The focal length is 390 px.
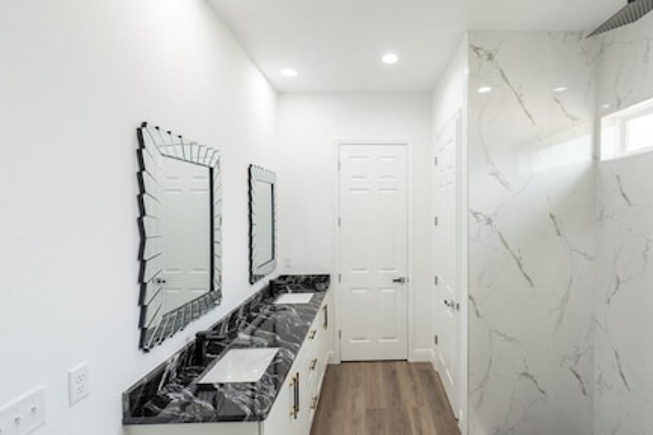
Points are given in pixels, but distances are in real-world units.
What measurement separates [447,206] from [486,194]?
626 millimetres

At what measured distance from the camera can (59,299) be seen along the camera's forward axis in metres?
1.26

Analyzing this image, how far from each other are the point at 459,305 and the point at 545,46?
1.89m

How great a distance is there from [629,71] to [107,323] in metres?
2.93

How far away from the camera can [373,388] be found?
3356 millimetres

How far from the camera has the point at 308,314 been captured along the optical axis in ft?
9.41

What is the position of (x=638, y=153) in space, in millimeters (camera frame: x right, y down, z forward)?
(1788, -366, 1974)

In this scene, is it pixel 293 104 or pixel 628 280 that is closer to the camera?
pixel 628 280

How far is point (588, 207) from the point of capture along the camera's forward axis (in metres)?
2.40

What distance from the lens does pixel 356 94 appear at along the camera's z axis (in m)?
3.90

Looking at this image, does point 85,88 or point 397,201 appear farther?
point 397,201

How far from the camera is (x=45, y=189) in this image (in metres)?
1.21

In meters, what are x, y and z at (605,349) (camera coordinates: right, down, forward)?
(1.82, 0.86, 2.28)

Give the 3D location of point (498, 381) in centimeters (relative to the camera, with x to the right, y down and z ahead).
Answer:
(118, 111, 248)

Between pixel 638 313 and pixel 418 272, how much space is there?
6.65ft

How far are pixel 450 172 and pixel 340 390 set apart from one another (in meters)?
2.09

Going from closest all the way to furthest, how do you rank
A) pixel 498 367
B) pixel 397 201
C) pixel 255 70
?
1. pixel 498 367
2. pixel 255 70
3. pixel 397 201

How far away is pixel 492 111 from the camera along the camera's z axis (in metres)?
2.46

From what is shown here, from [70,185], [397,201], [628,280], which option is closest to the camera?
[70,185]

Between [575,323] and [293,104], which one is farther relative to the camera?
[293,104]

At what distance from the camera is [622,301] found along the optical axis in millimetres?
2132

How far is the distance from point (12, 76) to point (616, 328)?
3012mm

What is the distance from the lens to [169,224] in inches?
73.7
